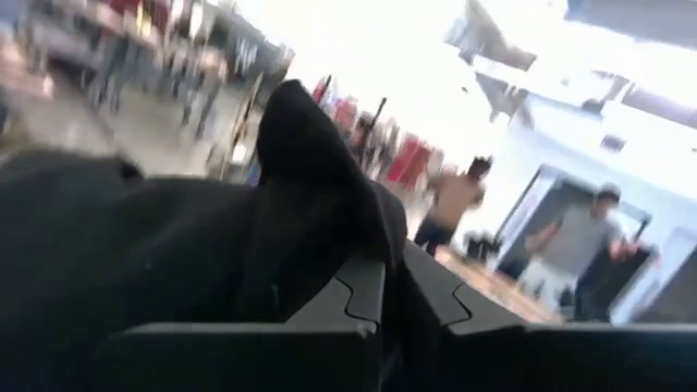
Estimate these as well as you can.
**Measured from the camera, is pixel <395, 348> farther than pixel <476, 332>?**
Yes.

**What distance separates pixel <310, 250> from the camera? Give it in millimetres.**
107 mm.

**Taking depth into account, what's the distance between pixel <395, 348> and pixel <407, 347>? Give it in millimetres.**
9 mm.

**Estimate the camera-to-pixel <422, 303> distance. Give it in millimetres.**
66 mm.

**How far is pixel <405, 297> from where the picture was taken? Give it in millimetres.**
76 mm.

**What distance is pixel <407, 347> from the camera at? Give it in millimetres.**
77 mm.

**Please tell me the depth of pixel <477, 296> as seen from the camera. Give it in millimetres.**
67 mm.

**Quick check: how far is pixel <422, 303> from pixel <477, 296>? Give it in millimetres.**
11 mm.

